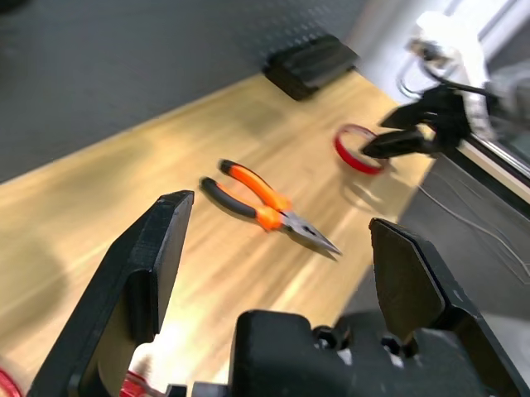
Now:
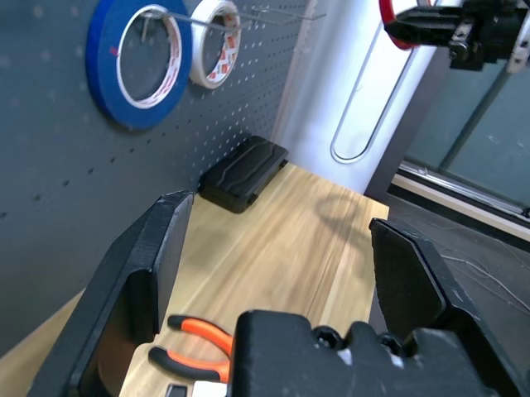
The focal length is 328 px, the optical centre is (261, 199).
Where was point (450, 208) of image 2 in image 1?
[501, 183]
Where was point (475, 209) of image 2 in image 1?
[528, 191]
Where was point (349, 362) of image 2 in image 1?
on the gripper
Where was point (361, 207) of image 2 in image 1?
hidden
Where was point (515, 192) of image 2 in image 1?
out of view
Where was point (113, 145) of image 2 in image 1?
out of view
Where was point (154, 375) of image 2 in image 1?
[200, 201]
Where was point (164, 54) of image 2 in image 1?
out of view
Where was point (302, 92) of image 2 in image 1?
[388, 7]
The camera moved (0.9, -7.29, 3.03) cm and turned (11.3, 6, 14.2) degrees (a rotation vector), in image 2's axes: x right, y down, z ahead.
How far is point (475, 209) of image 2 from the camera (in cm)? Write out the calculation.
Match in image 1: (528, 191)
Lens distortion: too large to triangulate
Depth by eye: about 167.9 cm
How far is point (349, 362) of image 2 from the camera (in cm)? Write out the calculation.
Match in image 1: it moves with the camera, so can't triangulate
Depth by eye: about 5.9 cm
